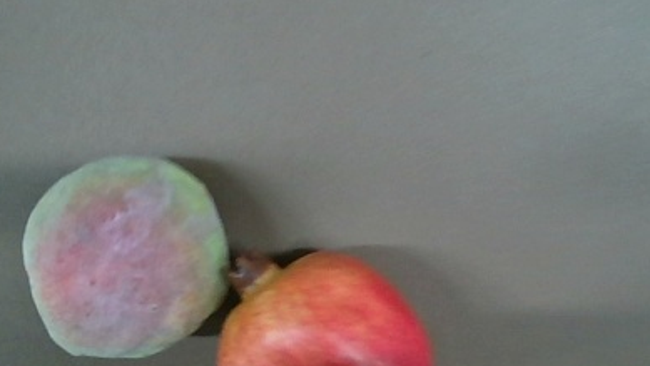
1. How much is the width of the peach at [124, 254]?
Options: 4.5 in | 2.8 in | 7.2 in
2.8 in
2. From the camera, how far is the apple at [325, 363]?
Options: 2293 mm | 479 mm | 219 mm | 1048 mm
219 mm
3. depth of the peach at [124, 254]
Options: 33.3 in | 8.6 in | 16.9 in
8.6 in
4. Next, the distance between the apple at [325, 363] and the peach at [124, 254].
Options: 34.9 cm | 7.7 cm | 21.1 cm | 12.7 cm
7.7 cm
